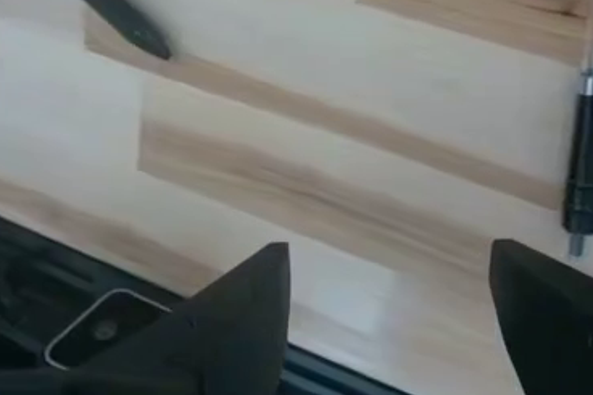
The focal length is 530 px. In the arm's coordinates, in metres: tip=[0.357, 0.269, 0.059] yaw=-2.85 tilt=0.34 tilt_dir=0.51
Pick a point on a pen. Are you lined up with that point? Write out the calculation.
Pen: pixel (592, 203)
Spot straight below the gripper: (445, 141)
Error right in the image ≈ 0.046 m
Error up in the image ≈ -0.012 m
Image right, in the arm's axes = (cos(yaw), sin(yaw)) = (cos(-2.85), sin(-2.85)) = (-0.958, -0.287)
Image up, in the arm's axes = (-sin(yaw), cos(yaw)) = (0.287, -0.958)
Move = error right * image right + error up * image up = 0.046 * (-0.958, -0.287) + (-0.012) * (0.287, -0.958) = (-0.048, -0.002) m
Goal = tip + move = (0.357, 0.269) + (-0.048, -0.002) = (0.309, 0.267) m
Distance to move = sqrt((-0.048)^2 + (-0.002)^2) = 0.048 m
Lined up (within 0.02 m)? 0.048 >= 0.02, so no
